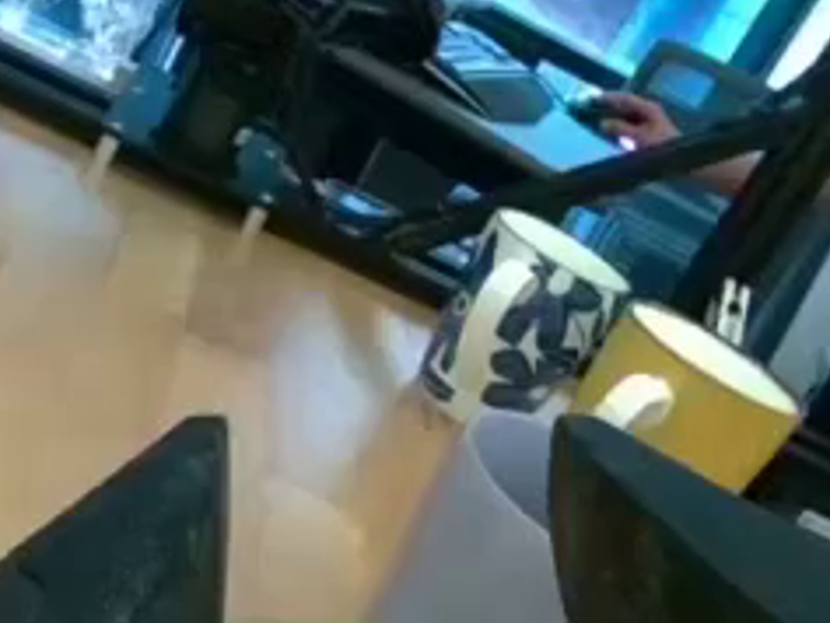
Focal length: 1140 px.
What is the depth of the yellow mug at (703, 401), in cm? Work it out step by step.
Physical size ≈ 8.9 cm
Opposite edges: (603, 349), (782, 443)
Apparent size = √((782 − 603)² + (443 − 349)²) = 202 px
Depth = focal length × physical size / apparent size = 1140 × 8.9 / 202 = 50.2 cm
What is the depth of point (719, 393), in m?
0.50
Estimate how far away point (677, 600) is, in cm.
7.7
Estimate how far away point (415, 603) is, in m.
0.37
